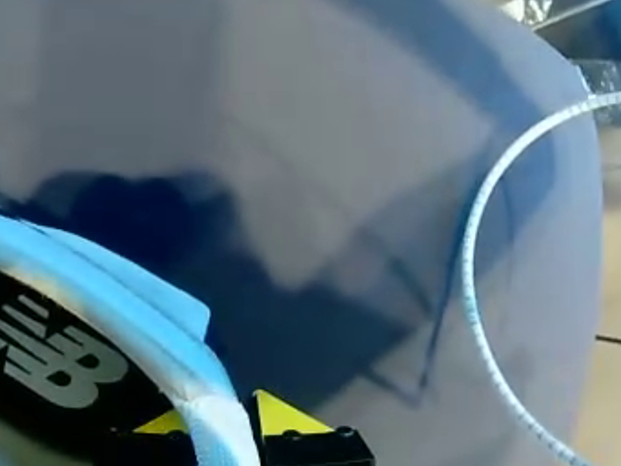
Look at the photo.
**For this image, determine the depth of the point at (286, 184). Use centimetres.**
Its depth is about 24.3 cm.

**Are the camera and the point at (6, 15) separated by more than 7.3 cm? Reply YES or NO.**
YES.

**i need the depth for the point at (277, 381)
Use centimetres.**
Somewhere near 23.7 cm.

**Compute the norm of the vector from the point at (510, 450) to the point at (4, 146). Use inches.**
It comes to 22.4 in.

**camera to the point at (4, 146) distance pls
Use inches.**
The point at (4, 146) sits about 6.5 in away.

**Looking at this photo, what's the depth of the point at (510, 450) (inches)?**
I'd say 14.6 in.

